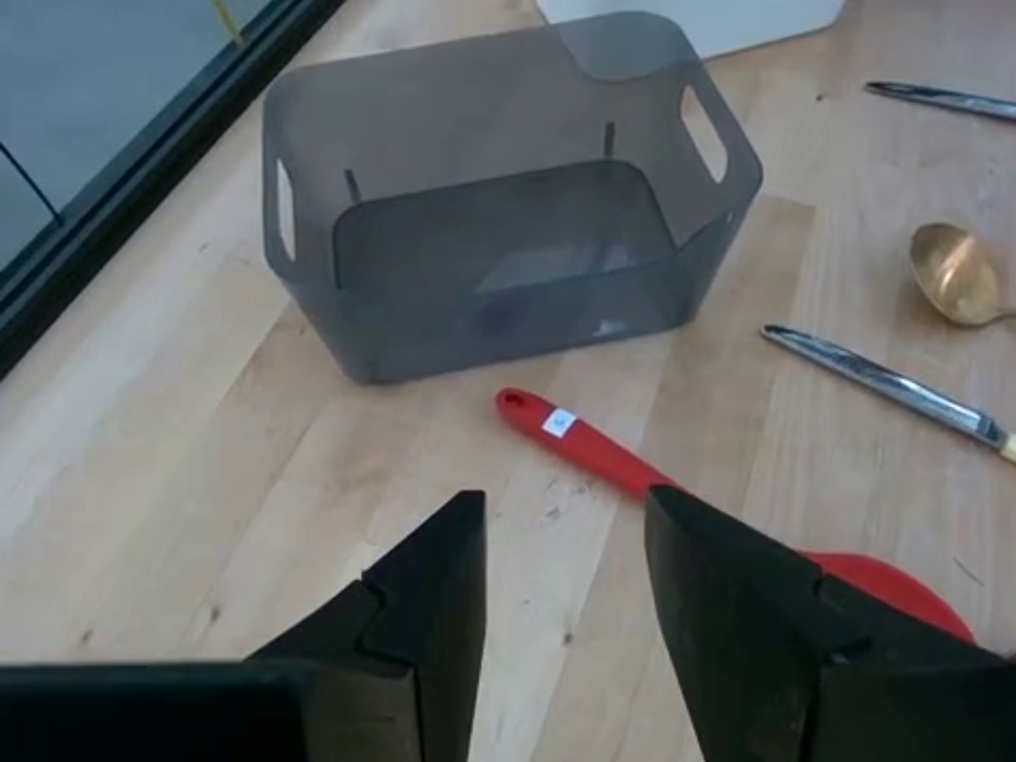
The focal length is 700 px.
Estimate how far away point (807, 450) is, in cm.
29.0
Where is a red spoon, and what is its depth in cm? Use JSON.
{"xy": [535, 416], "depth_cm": 29.6}
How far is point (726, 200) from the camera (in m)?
0.30
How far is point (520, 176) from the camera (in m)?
0.39
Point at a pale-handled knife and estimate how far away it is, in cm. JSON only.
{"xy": [901, 386], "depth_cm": 29.9}
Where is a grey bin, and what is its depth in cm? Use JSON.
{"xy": [505, 225], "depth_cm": 36.8}
